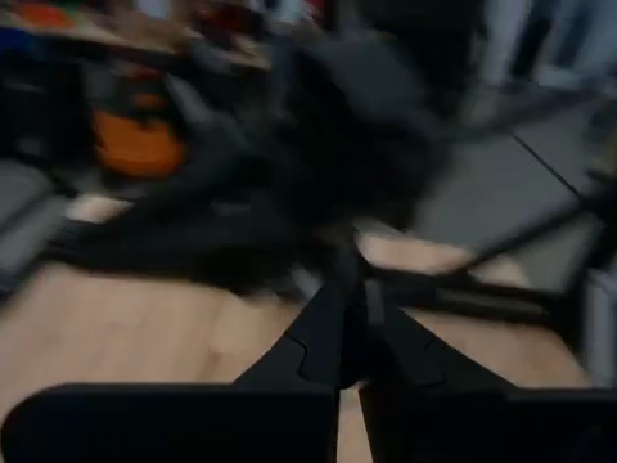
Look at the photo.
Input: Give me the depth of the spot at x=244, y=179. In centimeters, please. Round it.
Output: 18 cm
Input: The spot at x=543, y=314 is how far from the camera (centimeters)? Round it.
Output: 59 cm
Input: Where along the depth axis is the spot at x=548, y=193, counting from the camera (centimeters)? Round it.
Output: 326 cm
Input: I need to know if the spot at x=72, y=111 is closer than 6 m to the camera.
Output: Yep
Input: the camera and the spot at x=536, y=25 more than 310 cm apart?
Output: Yep
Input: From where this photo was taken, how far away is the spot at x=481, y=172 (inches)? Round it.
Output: 134 in
